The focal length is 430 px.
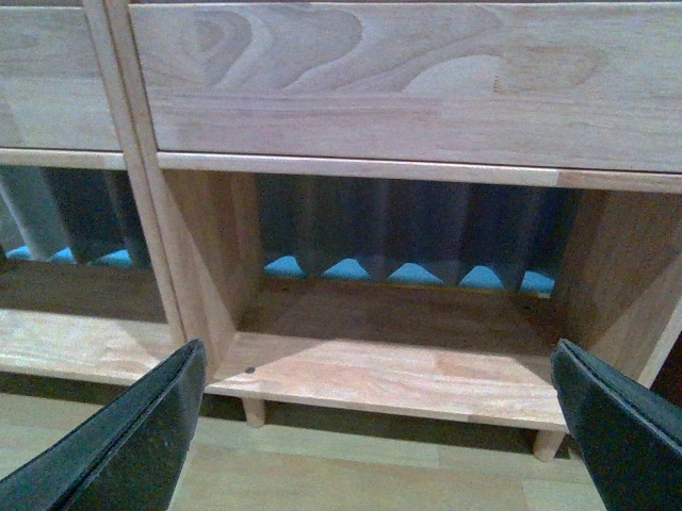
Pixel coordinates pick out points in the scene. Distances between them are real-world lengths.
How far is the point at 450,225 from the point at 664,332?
1.261 ft

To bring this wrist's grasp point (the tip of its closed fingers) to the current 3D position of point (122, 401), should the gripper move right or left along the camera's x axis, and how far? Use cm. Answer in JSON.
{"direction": "left", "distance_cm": 4.8}

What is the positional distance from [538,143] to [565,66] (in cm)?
5.8

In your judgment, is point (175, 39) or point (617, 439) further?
point (175, 39)

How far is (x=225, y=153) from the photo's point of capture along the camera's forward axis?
0.383 metres

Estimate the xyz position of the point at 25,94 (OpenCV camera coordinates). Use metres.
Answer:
(-0.282, -0.149, 0.375)

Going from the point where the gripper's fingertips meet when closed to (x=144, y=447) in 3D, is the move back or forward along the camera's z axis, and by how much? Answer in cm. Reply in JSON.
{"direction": "back", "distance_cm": 2.6}

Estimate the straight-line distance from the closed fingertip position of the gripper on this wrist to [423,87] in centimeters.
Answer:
28.1

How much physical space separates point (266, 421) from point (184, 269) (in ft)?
1.332

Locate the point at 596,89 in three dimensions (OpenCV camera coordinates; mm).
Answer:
(191, -127, 314)

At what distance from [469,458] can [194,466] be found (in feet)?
1.488

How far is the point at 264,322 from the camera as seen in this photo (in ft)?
2.392

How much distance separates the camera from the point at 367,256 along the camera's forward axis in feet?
2.605

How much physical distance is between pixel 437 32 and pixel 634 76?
0.147 meters

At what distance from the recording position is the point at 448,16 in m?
0.300

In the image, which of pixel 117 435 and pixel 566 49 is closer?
pixel 117 435

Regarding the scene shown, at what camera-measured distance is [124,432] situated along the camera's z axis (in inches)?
2.75

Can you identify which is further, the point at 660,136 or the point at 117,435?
the point at 660,136

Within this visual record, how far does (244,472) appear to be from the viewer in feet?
2.248

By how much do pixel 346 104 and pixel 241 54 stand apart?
9.1 centimetres

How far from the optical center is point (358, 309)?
77.2 centimetres

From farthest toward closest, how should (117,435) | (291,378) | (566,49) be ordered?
(291,378), (566,49), (117,435)

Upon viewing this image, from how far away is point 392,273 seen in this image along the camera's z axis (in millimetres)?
815

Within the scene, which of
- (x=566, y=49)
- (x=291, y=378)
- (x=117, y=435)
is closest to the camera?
(x=117, y=435)

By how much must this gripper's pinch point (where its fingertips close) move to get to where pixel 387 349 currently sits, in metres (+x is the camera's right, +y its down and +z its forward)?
(0.066, 0.120, 0.577)

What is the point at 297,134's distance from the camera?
361 millimetres

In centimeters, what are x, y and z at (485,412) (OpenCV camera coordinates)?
(19.7, 20.8, 57.5)
